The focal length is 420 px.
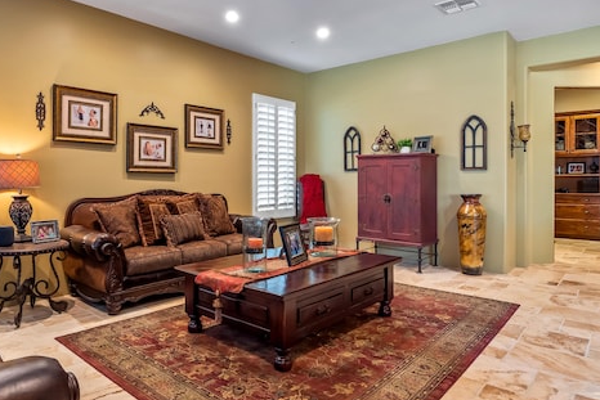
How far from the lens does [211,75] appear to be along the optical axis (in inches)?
220

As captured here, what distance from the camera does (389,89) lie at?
631cm

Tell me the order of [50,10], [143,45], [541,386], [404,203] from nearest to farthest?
[541,386], [50,10], [143,45], [404,203]

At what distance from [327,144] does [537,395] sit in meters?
5.05

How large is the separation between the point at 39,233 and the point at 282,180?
3834 mm

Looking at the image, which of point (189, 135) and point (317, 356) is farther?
point (189, 135)

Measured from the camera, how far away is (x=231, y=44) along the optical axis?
556 centimetres

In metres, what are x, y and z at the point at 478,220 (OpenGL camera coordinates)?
(2.15, -0.24, -5.29)

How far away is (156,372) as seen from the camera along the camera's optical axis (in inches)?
103

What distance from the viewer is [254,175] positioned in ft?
20.5

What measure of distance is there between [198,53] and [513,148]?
4343mm

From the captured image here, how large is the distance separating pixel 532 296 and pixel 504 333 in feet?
4.33

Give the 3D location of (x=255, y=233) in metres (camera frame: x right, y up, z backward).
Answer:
(-0.35, -0.26, -3.25)

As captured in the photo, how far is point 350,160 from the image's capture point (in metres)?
6.82

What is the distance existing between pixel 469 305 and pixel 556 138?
6.50m

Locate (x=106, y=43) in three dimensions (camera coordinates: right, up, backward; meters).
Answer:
(-2.14, 1.73, -4.40)

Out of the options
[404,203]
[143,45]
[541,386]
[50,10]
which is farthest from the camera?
[404,203]

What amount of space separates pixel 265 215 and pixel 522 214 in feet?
11.8

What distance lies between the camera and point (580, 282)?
5.15 metres

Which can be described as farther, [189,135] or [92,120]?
[189,135]

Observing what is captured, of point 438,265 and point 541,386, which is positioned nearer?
point 541,386

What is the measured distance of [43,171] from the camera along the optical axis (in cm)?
401

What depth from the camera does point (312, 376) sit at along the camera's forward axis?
263cm
